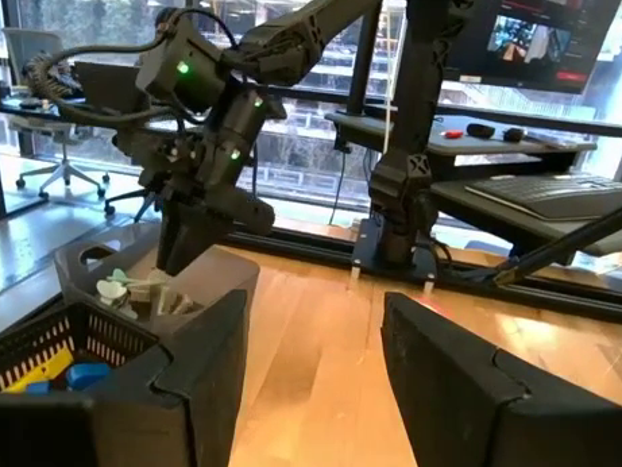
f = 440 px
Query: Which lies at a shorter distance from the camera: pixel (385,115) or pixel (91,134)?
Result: pixel (385,115)
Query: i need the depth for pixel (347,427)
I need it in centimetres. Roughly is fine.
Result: 39
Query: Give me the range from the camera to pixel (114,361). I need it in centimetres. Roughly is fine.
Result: 40
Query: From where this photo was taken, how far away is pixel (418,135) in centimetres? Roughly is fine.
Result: 60
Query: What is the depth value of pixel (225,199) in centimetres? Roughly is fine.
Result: 39
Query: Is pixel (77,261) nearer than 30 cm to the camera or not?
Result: Nope.
